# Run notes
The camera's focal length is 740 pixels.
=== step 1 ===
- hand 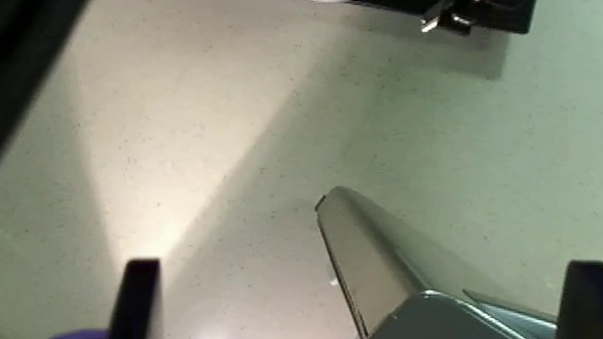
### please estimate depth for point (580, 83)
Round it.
116 cm

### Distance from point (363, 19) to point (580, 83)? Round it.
34 cm

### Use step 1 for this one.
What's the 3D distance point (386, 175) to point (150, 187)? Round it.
37 cm

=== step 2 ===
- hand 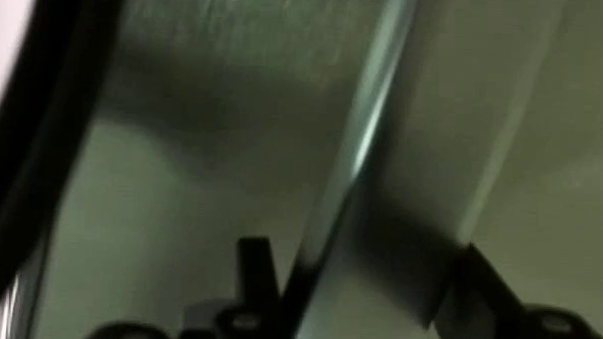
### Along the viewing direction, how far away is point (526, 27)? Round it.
14 cm

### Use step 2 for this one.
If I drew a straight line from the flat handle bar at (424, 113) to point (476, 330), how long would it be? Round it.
4 cm

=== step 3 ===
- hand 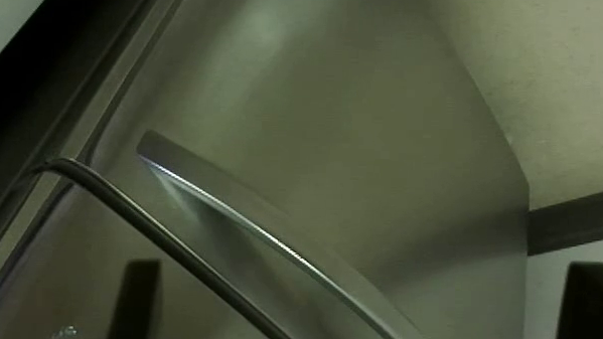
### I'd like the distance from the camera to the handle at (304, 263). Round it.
61 cm

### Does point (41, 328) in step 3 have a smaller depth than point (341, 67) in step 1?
Yep

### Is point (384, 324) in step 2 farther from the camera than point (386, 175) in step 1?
Nope

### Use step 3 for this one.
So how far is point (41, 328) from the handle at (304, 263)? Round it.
23 cm

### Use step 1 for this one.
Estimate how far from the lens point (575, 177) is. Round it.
118 cm

